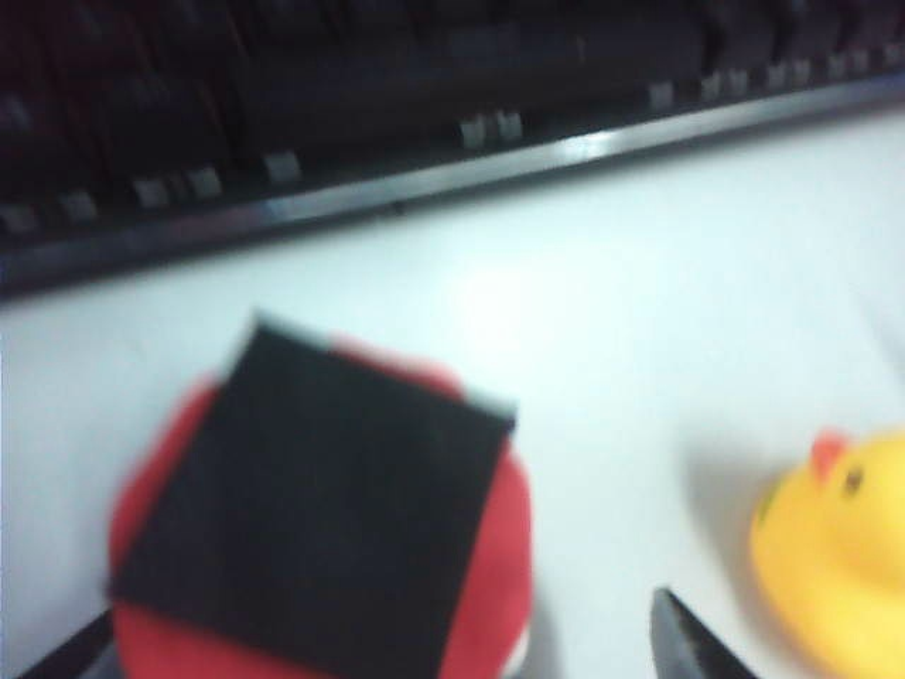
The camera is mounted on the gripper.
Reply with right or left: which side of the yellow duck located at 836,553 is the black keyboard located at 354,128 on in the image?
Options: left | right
left
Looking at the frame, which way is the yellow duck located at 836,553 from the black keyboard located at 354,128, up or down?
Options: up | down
down
